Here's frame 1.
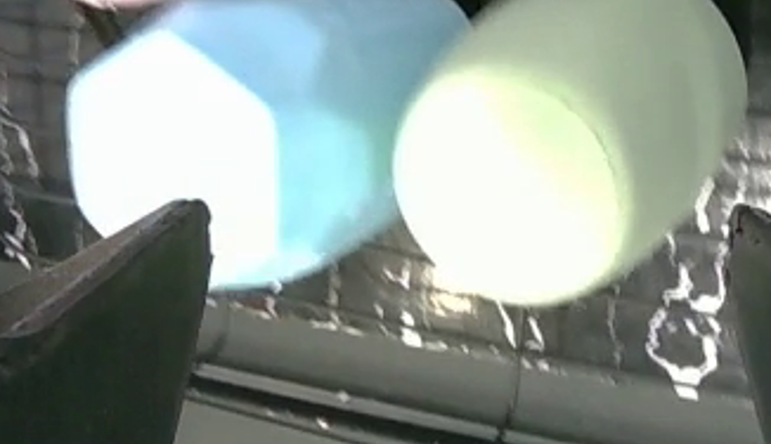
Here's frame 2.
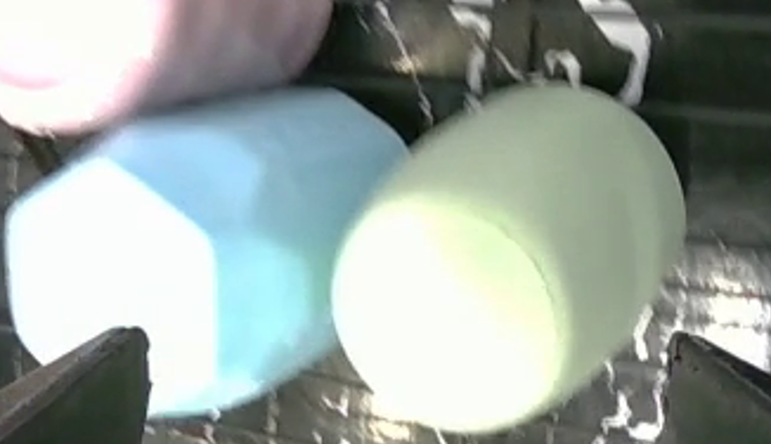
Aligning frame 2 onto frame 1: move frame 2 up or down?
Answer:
up
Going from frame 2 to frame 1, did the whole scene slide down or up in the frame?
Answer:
up
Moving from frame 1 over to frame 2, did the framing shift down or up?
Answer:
up
